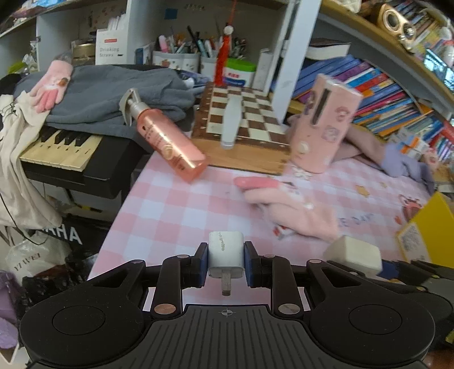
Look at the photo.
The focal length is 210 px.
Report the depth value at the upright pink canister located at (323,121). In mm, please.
281 millimeters

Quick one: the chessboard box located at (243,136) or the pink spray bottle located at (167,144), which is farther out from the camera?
the chessboard box

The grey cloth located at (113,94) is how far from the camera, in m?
0.287 meters

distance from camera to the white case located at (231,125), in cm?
28.6 centimeters

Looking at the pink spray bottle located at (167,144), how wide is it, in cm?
4.1 centimeters

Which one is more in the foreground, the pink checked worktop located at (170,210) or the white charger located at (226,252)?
the white charger

